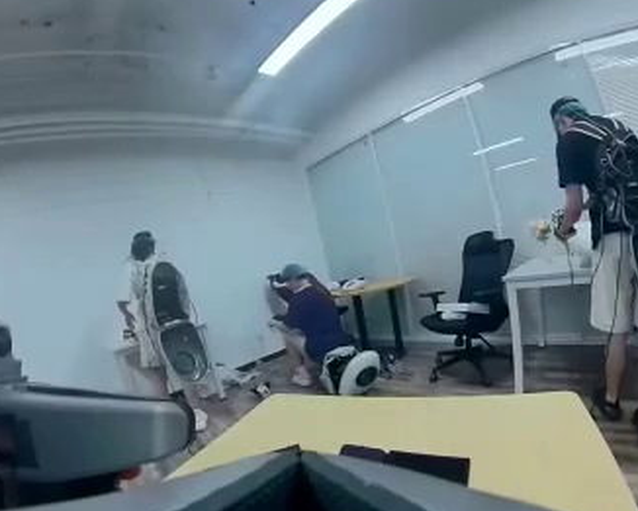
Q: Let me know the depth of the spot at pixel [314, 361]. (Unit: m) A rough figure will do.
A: Approximately 2.2 m
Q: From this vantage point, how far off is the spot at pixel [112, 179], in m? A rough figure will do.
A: Approximately 2.6 m
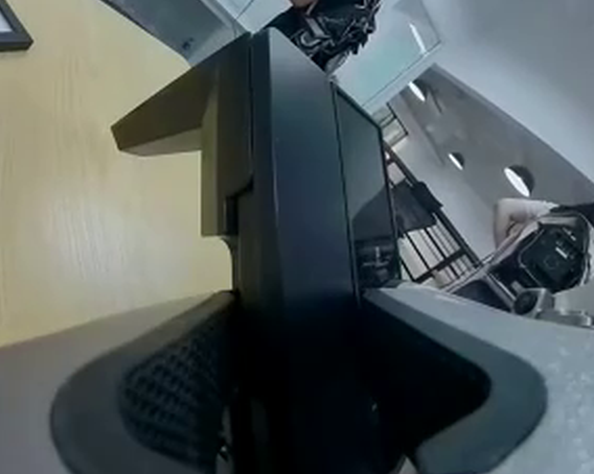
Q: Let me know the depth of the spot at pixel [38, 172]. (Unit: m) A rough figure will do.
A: Approximately 0.2 m
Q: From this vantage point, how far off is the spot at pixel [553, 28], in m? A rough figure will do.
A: Approximately 2.2 m
